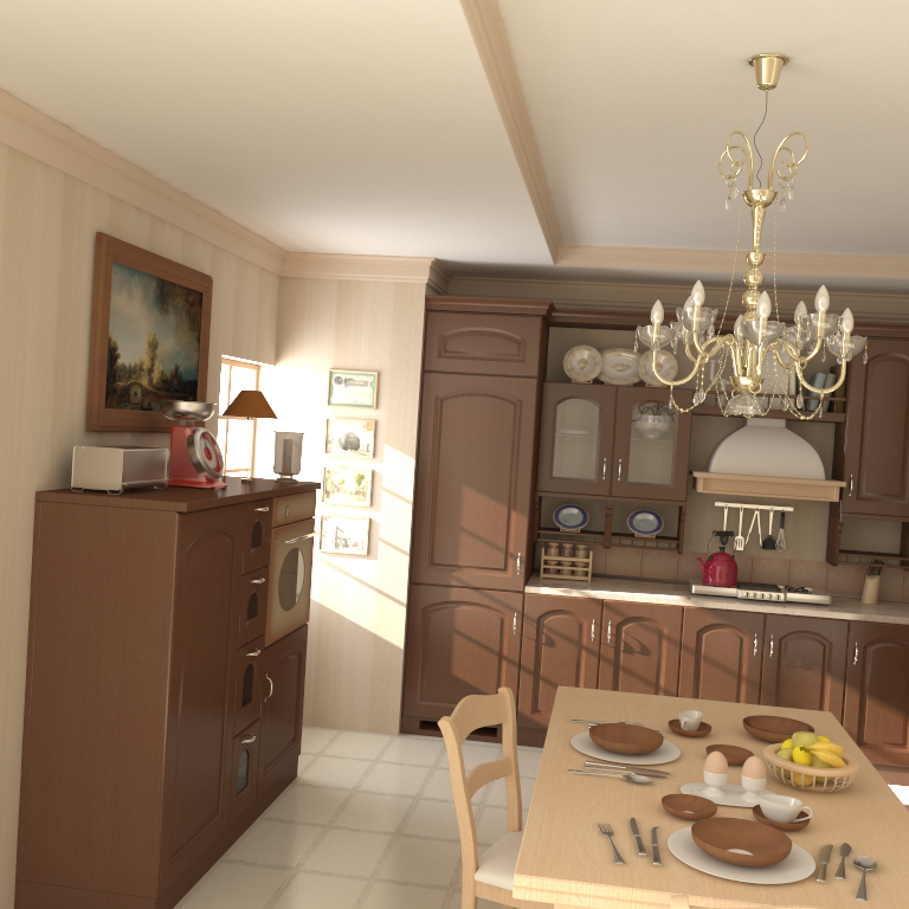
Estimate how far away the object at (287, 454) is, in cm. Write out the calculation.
Opposite edges: (289, 432), (286, 477)
Physical size ≈ 20.4 cm
Apparent size = √((289 - 286)² + (477 - 432)²) = 45 px
Focal length ≈ 1050 px
Depth = focal length · physical size / apparent size = 1050 · 20.4 / 45 = 476.0 cm
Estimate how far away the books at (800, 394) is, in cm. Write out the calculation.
Opposite edges: (796, 376), (801, 410)
Physical size ≈ 18.6 cm
Apparent size = √((801 - 796)² + (410 - 376)²) = 34 px
Depth = focal length · physical size / apparent size = 1050 · 18.6 / 34 = 574.4 cm
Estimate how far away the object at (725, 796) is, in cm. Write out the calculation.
Opposite edges: (680, 790), (759, 798)
Physical size ≈ 19.4 cm
Apparent size = √((759 - 680)² + (798 - 790)²) = 79 px
Depth = focal length · physical size / apparent size = 1050 · 19.4 / 79 = 257.8 cm
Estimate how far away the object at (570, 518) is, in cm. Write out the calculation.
Opposite edges: (553, 518), (588, 518)
Physical size ≈ 19.8 cm
Apparent size = 588 - 553 = 35 px
Depth = focal length · physical size / apparent size = 1050 · 19.8 / 35 = 594.0 cm
